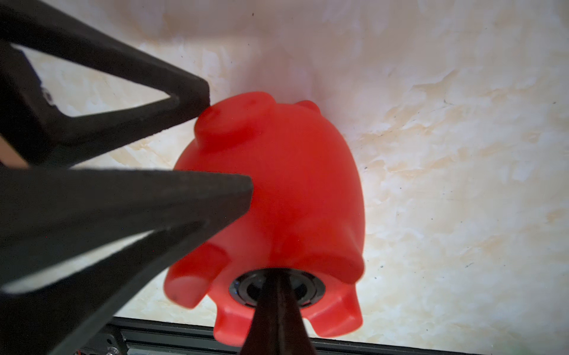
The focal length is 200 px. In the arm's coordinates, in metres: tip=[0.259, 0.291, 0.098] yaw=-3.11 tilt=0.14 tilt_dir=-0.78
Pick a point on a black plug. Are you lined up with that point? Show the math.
Black plug: pixel (244, 287)
Where the gripper would land: (288, 193)
Gap right in the picture ≈ -0.014 m
Gap up in the picture ≈ 0.005 m, after correcting for the viewing angle (in raw pixels, the point is below the landing spot)
Picture right, in the arm's axes = (cos(yaw), sin(yaw)) = (cos(-3.11), sin(-3.11)) = (-1.000, -0.032)
Picture up, in the arm's axes = (-sin(yaw), cos(yaw)) = (0.032, -1.000)
Move = gap right × picture right + gap up × picture up = -0.014 × (-1.000, -0.032) + 0.005 × (0.032, -1.000) = (0.014, -0.005) m
New position = tip + move = (0.259, 0.291) + (0.014, -0.005) = (0.273, 0.286) m
Length of the move = √(0.014² + (-0.005)²) = 0.015 m
Lined up (within 0.02 m)? 0.015 < 0.02, so yes
